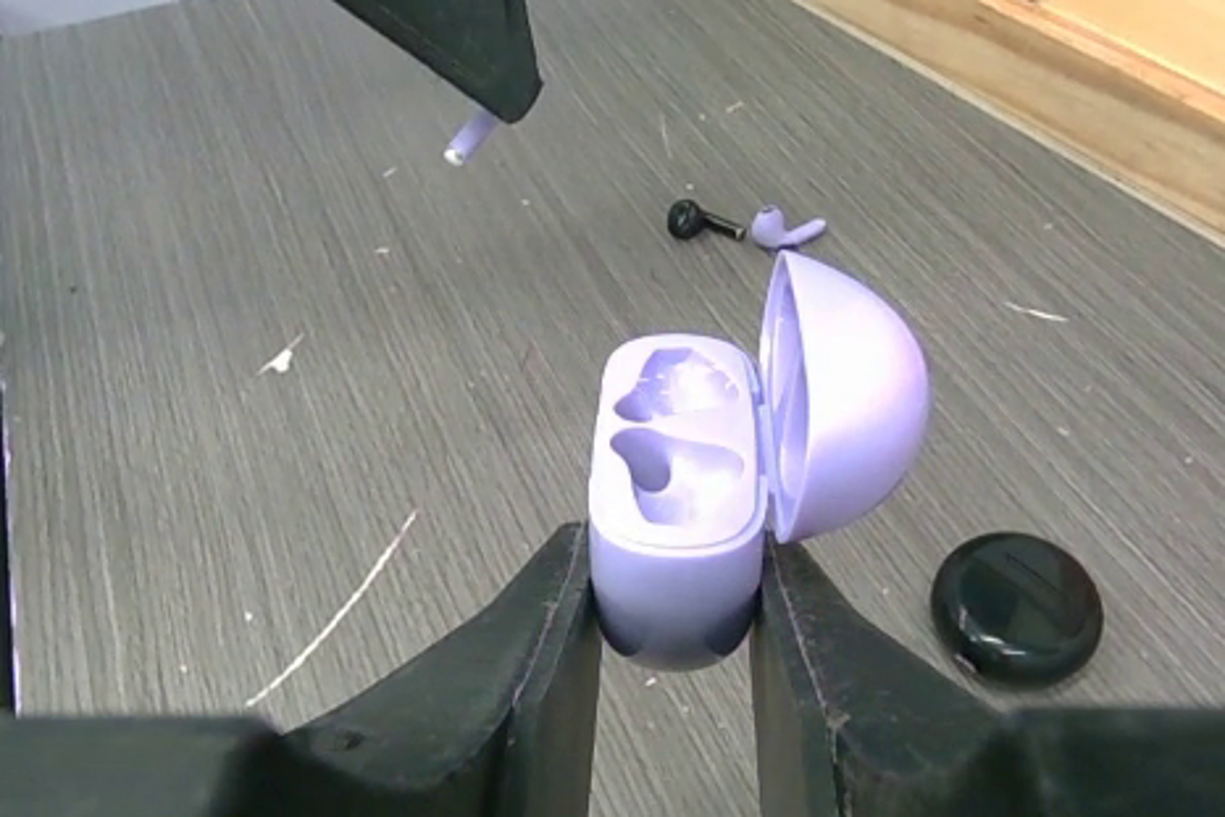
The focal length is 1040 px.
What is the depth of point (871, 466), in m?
0.110
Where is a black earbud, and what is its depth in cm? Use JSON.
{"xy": [690, 219], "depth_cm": 43.2}
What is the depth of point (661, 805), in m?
0.279
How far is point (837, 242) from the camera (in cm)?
43.2
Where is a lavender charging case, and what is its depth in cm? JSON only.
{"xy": [724, 447], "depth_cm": 12.4}
